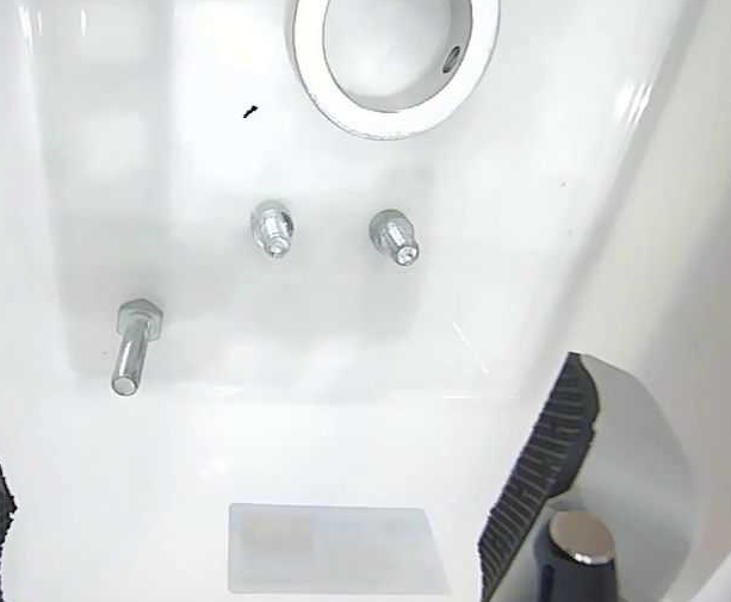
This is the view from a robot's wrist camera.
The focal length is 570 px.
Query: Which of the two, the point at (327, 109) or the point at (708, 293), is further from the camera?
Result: The point at (708, 293).
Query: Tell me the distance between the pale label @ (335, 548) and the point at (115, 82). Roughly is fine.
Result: 14 centimetres.
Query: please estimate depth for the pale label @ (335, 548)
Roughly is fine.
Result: 16 centimetres.
